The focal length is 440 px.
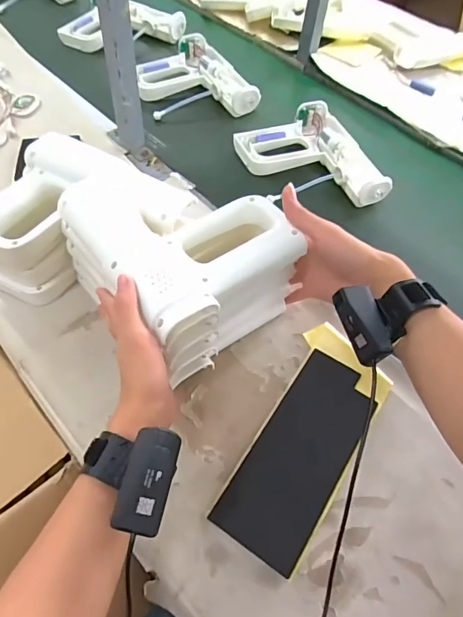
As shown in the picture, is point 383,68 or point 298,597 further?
point 383,68

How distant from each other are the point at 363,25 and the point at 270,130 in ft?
1.351

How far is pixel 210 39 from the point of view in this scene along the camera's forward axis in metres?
0.978

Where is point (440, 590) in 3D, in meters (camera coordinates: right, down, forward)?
(0.191, 0.258, 0.401)

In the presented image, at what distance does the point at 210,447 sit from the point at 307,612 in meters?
0.169

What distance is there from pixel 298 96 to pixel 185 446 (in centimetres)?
75.4

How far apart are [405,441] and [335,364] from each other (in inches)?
4.30

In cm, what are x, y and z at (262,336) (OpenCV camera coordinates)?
(3.8, 3.4, 53.6)

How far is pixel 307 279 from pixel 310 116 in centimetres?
40.0

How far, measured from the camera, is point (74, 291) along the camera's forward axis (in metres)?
0.553

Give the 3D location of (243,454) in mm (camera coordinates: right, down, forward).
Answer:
(12, 153, 459)

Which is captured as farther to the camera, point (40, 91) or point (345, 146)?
point (40, 91)

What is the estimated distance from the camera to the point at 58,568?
30.1cm

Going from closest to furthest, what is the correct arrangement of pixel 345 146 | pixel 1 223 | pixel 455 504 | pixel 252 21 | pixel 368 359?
pixel 368 359, pixel 455 504, pixel 1 223, pixel 345 146, pixel 252 21

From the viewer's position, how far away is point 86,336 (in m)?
0.526

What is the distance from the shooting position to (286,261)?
45.9cm

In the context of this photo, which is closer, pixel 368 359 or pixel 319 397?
pixel 368 359

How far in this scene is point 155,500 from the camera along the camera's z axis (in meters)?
0.304

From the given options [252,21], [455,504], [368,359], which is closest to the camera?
[368,359]

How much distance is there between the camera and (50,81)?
82.1 centimetres

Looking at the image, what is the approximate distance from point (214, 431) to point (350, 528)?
0.164 m

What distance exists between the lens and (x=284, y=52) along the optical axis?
0.922 m

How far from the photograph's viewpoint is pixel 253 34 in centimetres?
95.5
